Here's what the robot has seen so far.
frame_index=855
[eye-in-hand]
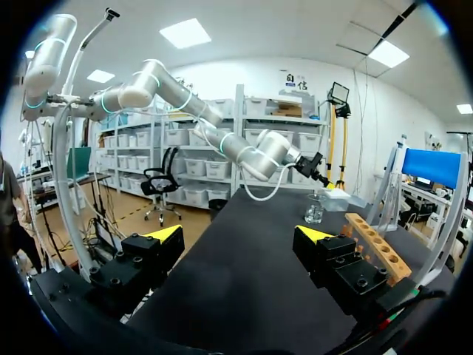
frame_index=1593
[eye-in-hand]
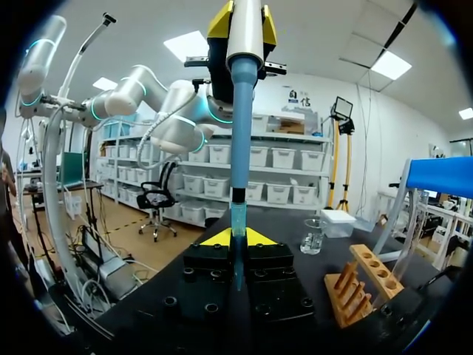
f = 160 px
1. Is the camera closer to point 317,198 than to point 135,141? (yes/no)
yes
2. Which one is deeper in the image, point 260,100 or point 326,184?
The farther one is point 260,100.
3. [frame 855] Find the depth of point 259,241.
1.2ft or so.
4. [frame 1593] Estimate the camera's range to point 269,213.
Looks like 2.3ft.
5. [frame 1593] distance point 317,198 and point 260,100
5.8ft or so.
